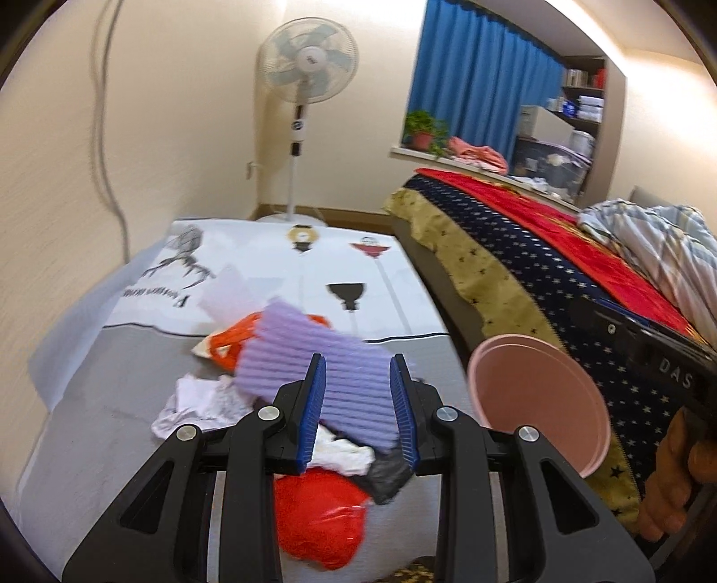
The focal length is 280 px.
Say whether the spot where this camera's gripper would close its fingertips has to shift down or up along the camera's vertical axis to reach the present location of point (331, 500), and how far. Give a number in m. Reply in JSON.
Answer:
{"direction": "down", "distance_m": 0.104}

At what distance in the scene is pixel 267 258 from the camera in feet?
1.48

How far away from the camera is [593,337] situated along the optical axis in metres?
0.31

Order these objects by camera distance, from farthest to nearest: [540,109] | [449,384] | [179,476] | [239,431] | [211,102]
[540,109] > [211,102] > [449,384] > [239,431] > [179,476]

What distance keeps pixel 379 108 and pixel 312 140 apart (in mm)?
417

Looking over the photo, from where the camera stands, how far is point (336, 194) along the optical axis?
1536mm

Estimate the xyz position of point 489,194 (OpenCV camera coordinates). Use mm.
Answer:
(396, -297, 731)

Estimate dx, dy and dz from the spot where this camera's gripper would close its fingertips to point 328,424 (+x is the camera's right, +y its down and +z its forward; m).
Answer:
(-0.023, 0.068, 0.068)

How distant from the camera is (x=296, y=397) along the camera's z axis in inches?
3.36

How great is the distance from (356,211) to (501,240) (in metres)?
1.19

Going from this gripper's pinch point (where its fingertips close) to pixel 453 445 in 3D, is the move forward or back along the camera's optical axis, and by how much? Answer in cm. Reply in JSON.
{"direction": "back", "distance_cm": 7.0}

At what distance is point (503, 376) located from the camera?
399 millimetres

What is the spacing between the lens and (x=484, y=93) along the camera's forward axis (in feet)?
5.71

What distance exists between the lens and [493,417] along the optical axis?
44.3 cm

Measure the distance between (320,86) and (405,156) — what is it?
0.69 meters

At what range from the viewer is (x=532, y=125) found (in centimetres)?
170.3

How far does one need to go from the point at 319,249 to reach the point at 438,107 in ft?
6.81

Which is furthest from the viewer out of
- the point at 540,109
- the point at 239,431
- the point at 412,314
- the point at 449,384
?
the point at 540,109

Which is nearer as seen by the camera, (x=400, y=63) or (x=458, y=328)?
(x=458, y=328)

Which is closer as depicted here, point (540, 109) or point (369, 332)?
point (369, 332)

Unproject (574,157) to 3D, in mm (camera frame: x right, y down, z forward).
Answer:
(1799, -1130, 1561)

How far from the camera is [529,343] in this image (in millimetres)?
377

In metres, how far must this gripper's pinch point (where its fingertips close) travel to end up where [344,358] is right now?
0.09

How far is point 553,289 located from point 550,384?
6.51 inches

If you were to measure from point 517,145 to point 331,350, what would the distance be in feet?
8.96

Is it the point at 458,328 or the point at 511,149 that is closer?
the point at 458,328

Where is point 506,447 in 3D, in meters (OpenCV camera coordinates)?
(0.042, 0.044, 0.061)
